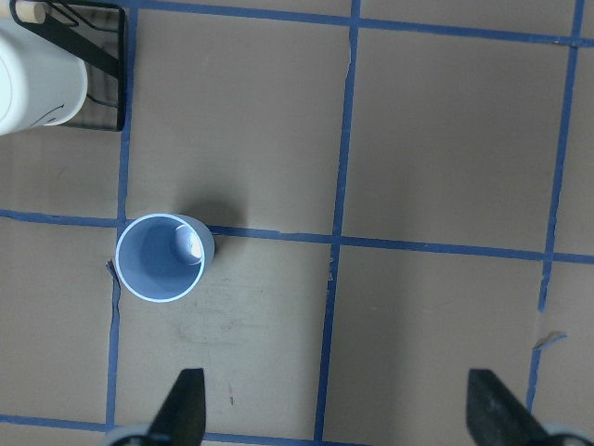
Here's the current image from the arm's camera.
Query: How far is the cup at (163, 258) displaced sideways from the gripper fingers? Use a full sentence.
Result: The lateral offset of the cup at (163, 258) from the gripper fingertips is 16.2cm left.
Query: Along the approach vector, what's the offset from the TCP to the cup at (163, 258)? Use a full sentence.
Result: In the pointing direction, the distance still to close between the jaws and the cup at (163, 258) is 30.7cm.
